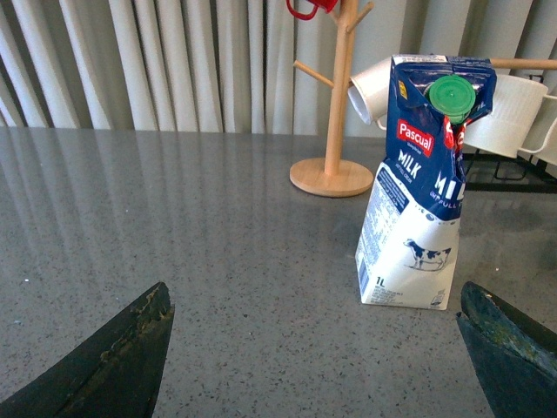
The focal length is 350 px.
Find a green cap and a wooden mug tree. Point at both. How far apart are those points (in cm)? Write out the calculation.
Green cap: pixel (451, 95), depth ≈ 23.0 cm
Wooden mug tree: pixel (329, 176), depth ≈ 52.3 cm
Offset across the image ≈ 4.5 cm
Depth offset = 52.3 − 23.0 = 29.3 cm
Distance = √(offset across the image² + depth offset²) = √(4.5² + 29.3²) = 29.6 cm
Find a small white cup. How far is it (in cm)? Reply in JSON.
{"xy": [499, 134], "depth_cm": 45.9}
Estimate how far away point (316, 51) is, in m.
0.64
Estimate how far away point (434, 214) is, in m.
0.23
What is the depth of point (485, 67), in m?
0.24
